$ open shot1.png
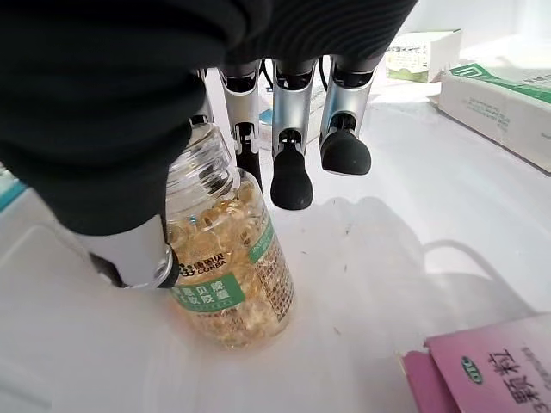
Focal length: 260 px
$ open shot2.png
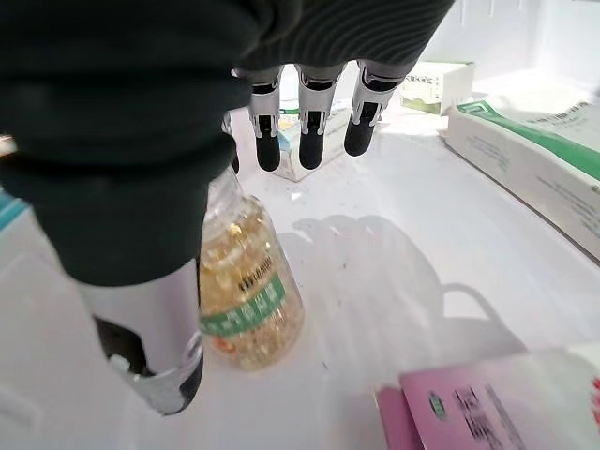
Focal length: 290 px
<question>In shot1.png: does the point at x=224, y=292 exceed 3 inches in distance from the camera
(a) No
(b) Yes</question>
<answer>(b) Yes</answer>
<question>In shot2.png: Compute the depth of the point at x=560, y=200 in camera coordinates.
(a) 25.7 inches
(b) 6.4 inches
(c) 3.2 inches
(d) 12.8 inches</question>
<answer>(b) 6.4 inches</answer>
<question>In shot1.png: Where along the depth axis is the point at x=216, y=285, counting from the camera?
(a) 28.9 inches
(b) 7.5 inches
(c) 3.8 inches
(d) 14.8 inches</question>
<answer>(c) 3.8 inches</answer>
